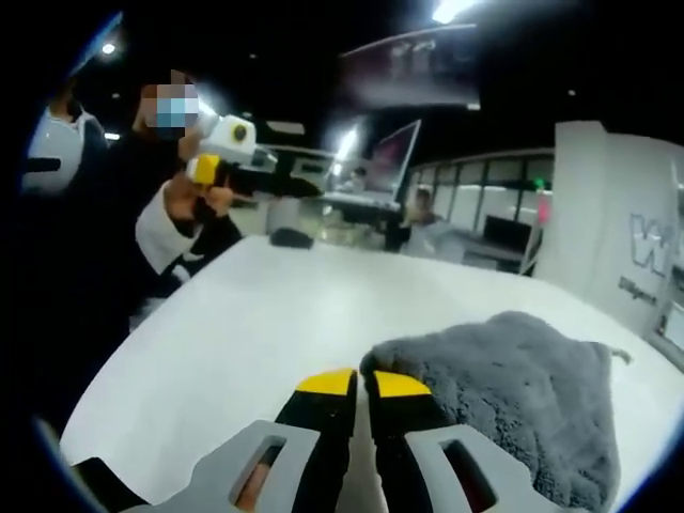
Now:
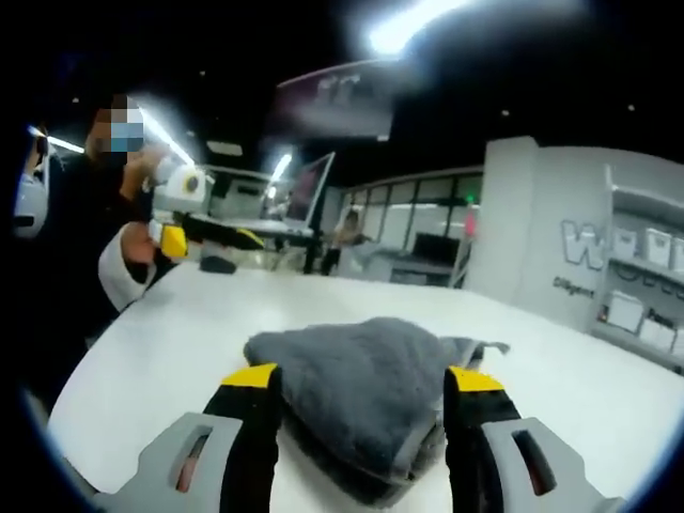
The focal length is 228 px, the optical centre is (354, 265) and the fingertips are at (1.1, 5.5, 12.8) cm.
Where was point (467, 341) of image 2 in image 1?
[605, 348]
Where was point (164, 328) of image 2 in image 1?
[225, 309]
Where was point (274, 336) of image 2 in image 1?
[418, 341]
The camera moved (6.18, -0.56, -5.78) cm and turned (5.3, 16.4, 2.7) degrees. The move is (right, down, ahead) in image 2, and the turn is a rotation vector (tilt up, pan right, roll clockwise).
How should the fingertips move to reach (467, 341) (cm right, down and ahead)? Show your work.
In image 1: (605, 348)
Lens distortion: too large to triangulate
Depth ~ 20.7 cm
Right of the camera ~ 11.7 cm
Down from the camera ~ 7.9 cm
From the fingertips = (right, down, depth) - fingertips = (11.7, 7.9, 20.7) - (1.1, 5.5, 12.8) = (10.6, 2.4, 7.9) cm
If I closed now, would that point be between the fingertips? no
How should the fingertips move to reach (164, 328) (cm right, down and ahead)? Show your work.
In image 1: (225, 309)
Lens distortion: too large to triangulate
Depth ~ 20.3 cm
Right of the camera ~ -24.1 cm
Down from the camera ~ 7.9 cm
From the fingertips = (right, down, depth) - fingertips = (-24.1, 7.9, 20.3) - (1.1, 5.5, 12.8) = (-25.2, 2.4, 7.5) cm
If I closed now, would that point be between the fingertips? no
